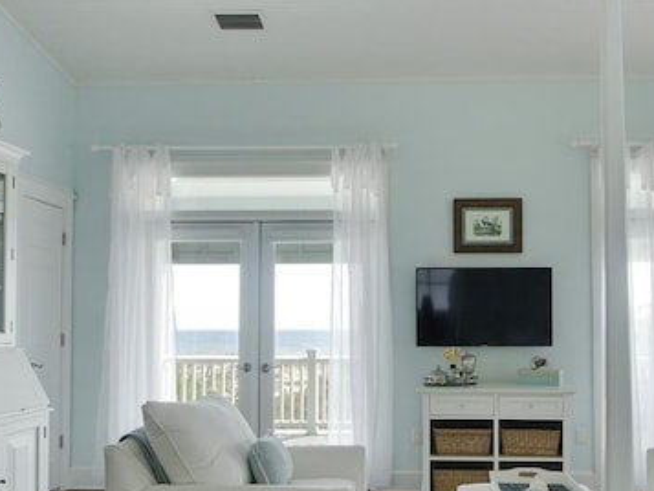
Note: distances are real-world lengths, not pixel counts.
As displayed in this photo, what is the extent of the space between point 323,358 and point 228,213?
48.9 inches

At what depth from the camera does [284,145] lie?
15.7 feet

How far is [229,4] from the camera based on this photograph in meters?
4.07

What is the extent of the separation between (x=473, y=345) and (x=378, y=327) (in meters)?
0.67

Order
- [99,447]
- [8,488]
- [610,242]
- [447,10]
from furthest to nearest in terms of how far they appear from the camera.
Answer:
[99,447]
[447,10]
[8,488]
[610,242]

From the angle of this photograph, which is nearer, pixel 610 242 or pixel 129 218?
pixel 610 242

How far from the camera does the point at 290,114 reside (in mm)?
4900

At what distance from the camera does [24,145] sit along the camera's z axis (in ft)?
14.6

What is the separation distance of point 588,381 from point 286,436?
2182 mm

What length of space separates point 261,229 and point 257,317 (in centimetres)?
64

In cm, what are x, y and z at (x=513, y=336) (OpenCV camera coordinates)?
(128, 62, 443)

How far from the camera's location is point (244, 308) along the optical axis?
4.84m

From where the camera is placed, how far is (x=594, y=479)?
4.27 meters

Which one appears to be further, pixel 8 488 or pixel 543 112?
pixel 543 112

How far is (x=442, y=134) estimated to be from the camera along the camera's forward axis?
4.75m

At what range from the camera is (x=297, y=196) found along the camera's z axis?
16.3ft

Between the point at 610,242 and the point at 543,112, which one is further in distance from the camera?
the point at 543,112

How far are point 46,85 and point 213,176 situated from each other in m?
1.21

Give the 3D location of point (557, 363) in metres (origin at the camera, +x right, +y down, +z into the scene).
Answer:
(1.61, 0.82, 4.46)

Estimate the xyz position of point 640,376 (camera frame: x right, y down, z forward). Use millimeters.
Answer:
(2097, 874, 4231)

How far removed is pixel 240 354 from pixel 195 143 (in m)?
1.54

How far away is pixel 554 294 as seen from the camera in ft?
14.8

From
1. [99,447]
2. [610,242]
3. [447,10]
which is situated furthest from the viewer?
[99,447]
